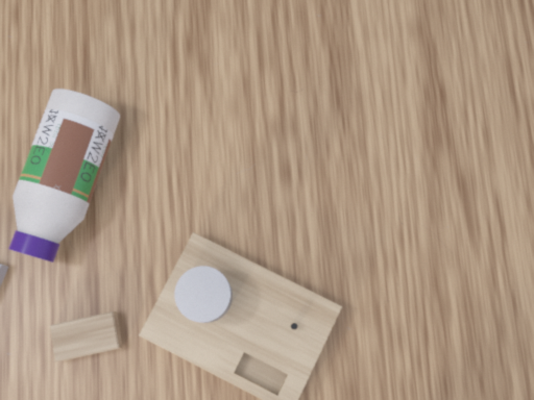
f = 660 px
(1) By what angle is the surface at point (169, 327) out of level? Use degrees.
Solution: 0 deg.
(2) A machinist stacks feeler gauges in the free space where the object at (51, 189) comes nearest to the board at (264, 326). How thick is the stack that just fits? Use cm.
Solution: 7.0 cm.
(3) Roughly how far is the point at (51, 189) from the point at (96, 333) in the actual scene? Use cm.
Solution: 10.1 cm.
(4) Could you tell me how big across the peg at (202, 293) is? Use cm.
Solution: 3.5 cm.
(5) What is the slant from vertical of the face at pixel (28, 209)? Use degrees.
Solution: 60 deg.
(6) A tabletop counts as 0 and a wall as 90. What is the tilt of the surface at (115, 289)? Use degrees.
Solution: 0 deg.
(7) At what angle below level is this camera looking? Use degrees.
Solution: 79 deg.
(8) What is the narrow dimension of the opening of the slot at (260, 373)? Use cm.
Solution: 1.5 cm.
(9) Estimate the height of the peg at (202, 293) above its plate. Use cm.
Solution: 2.8 cm.
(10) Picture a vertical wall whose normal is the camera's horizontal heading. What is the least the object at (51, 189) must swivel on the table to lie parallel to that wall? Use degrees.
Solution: 74 deg.
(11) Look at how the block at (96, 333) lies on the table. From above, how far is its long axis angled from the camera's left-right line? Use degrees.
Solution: 12 deg.
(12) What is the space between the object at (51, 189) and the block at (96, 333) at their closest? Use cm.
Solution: 4.1 cm.
